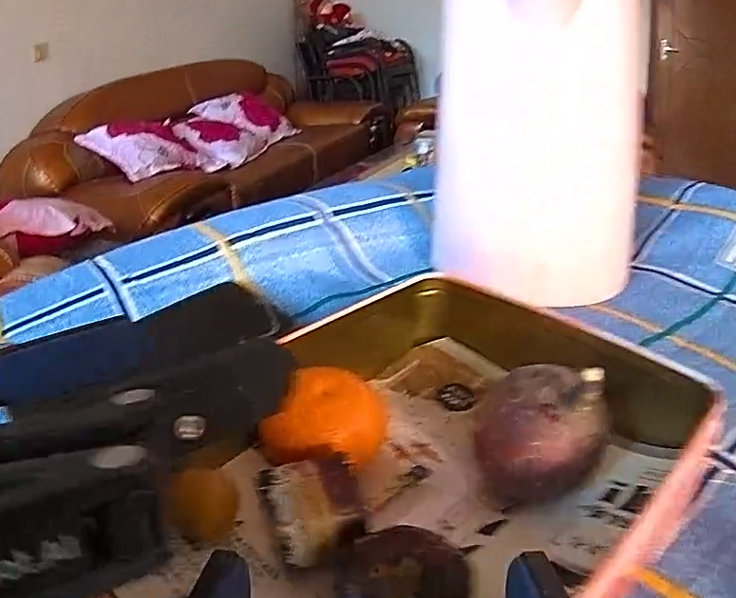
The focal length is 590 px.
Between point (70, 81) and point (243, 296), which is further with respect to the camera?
point (70, 81)

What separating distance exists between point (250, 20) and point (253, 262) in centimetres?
380.0

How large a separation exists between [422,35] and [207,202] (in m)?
2.697

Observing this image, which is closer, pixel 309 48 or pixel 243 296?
pixel 243 296

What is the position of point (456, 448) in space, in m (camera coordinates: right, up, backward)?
(0.036, -0.060, -0.230)

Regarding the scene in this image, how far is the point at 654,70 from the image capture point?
359.1 cm

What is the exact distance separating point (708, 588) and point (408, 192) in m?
0.368

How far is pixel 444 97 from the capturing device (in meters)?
0.349

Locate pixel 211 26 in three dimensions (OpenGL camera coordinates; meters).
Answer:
(-0.946, 1.729, -3.255)

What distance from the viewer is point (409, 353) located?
286mm

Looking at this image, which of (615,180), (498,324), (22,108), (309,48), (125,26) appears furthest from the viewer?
(309,48)

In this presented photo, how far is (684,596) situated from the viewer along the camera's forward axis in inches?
6.07

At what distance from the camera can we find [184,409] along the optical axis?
4.17 inches

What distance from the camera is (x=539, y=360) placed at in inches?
9.80

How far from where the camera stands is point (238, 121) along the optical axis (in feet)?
8.890

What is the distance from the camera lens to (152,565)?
0.073 meters

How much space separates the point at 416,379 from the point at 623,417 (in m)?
0.098

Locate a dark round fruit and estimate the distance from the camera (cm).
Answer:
(401, 592), 14.2 cm
